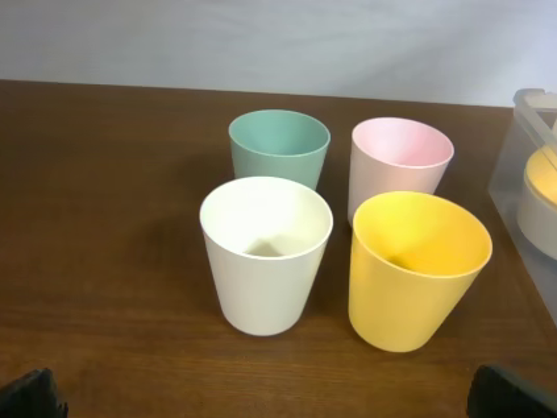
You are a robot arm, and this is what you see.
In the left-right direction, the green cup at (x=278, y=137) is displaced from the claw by 0.7 cm right.
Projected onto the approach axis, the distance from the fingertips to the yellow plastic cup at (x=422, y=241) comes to 18.6 cm.
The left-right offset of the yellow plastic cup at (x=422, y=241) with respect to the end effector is 10.2 cm right.
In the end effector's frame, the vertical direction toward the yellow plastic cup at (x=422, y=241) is down.
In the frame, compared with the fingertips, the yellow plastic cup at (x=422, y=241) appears higher.
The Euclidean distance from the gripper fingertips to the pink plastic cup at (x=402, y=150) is 30.7 cm.
